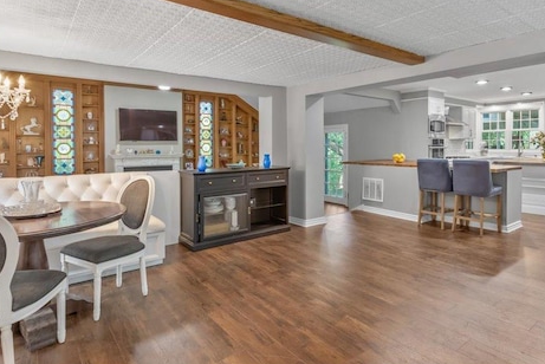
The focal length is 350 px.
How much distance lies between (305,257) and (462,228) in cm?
263

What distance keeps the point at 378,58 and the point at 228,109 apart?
5642 mm

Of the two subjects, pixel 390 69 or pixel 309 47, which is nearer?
pixel 309 47

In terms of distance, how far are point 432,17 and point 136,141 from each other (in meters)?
6.30

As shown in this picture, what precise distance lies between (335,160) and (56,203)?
6.12 metres

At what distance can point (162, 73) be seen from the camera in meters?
4.39

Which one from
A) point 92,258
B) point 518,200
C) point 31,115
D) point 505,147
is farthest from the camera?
point 505,147

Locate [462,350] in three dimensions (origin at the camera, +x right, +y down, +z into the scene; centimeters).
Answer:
(112, 98, 207)

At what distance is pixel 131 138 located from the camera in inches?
284

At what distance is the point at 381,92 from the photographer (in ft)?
20.9

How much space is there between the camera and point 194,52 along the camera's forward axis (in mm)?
3393

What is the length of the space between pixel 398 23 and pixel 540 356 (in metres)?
2.35

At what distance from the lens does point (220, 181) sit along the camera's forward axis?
428 cm

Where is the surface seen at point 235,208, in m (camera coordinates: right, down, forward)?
(-0.47, 0.33, 4.54)

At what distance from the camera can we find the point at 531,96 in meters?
7.25

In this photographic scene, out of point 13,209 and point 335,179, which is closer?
point 13,209

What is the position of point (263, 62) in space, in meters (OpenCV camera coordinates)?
(-0.10, -1.33, 3.73)

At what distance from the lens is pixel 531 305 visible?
2.58 meters

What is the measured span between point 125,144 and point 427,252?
19.6 ft

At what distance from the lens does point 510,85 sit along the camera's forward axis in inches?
233

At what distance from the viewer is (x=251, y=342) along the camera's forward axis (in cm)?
223

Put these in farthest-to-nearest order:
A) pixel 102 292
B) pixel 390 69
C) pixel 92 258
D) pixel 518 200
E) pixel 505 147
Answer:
pixel 505 147, pixel 518 200, pixel 390 69, pixel 102 292, pixel 92 258

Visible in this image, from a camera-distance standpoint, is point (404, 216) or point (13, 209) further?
point (404, 216)
